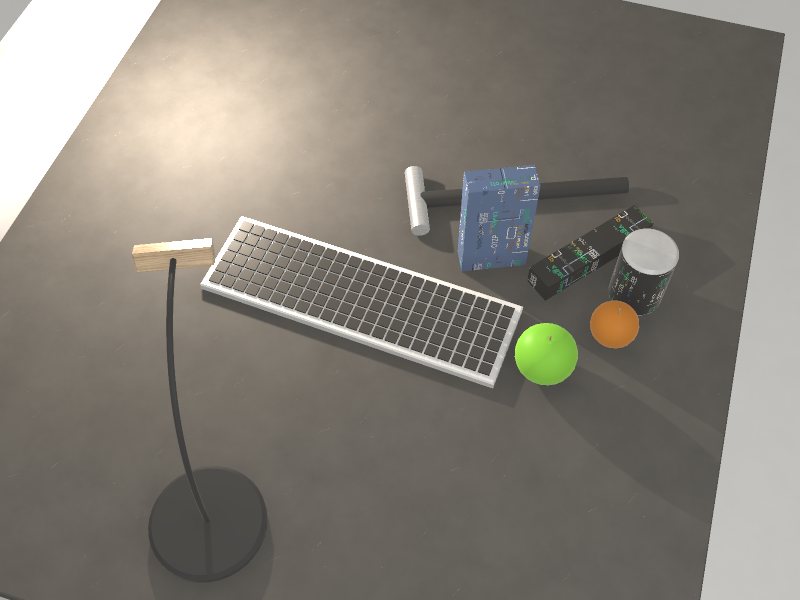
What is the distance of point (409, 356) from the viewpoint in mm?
1278

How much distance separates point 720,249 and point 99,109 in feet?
3.241

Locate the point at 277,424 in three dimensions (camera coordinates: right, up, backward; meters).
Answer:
(-0.159, -0.162, -1.239)

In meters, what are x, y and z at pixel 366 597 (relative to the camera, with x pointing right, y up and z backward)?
(-0.039, -0.349, -1.120)

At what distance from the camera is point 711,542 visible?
183.1 centimetres

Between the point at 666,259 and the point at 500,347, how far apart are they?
24.5 cm

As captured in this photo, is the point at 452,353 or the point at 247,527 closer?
the point at 247,527

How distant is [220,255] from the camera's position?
1365 millimetres

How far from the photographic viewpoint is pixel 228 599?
112.0 cm

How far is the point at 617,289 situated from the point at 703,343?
0.453 feet

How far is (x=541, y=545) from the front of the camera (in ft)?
3.780

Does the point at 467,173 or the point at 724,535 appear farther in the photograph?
the point at 724,535

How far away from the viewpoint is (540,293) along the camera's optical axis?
133.8 centimetres

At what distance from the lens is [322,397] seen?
1259mm

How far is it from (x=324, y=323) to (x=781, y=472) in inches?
43.30

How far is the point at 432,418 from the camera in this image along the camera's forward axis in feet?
4.076

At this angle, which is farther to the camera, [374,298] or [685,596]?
[374,298]
